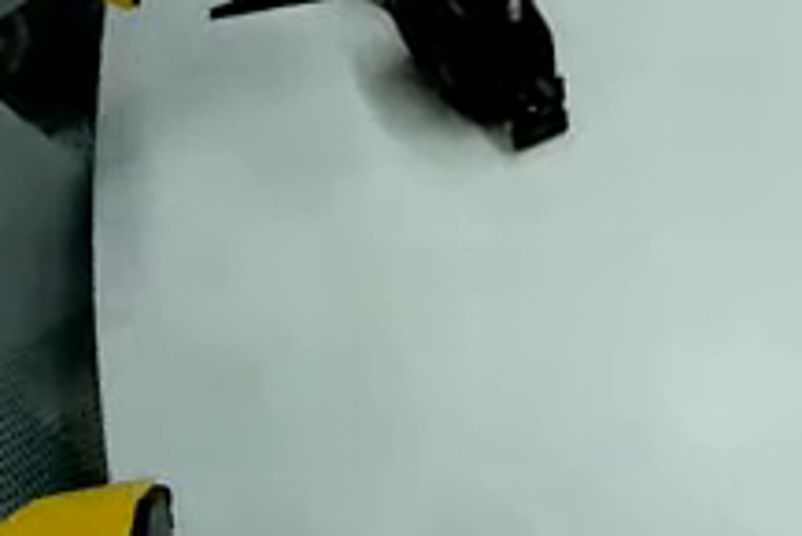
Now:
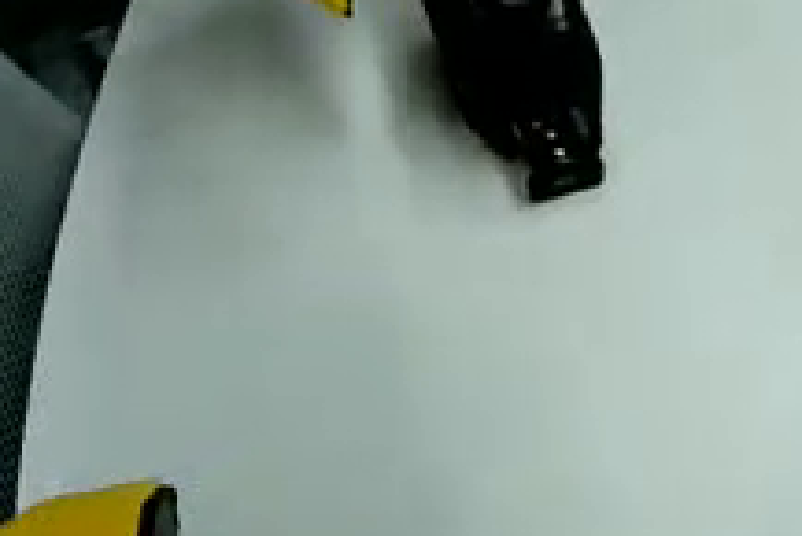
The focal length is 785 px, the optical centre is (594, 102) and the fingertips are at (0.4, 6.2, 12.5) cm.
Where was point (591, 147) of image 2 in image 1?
[556, 102]
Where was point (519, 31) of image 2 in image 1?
[486, 23]
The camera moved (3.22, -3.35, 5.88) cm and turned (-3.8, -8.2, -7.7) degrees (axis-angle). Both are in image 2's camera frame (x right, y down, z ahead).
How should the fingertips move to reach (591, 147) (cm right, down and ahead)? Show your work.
Match in image 1: (556, 102)
Lens distortion: small
Without the rotation = (556, 102) rotated by (3.8, 8.2, 7.7) degrees = (672, 52)
Parallax in y = 52 - 147 = -95 px
Pixels from centre = 52 - 102 = -50 px
Depth = (focal length * move down - pixels from centre * move ahead) / parallax = (785 * (-3.35) - (-50) * 5.88) / (-95) = (-2629.75 - (-294)) / (-95) = -2335.75 / (-95) = 24.6 cm
Right of the camera = (x - centre x) * depth / focal length = (591 - 594) * 24.6 / 785 = -0.1 cm
Down from the camera = (y - centre y) * depth / focal length = (147 - 102) * 24.6 / 785 = 1.4 cm
Offset = (right, down, depth) - fingertips = (-0.1, 1.4, 24.6) - (0.4, 6.2, 12.5) = (-0.5, -4.8, 12.1) cm
Between the fingers? no
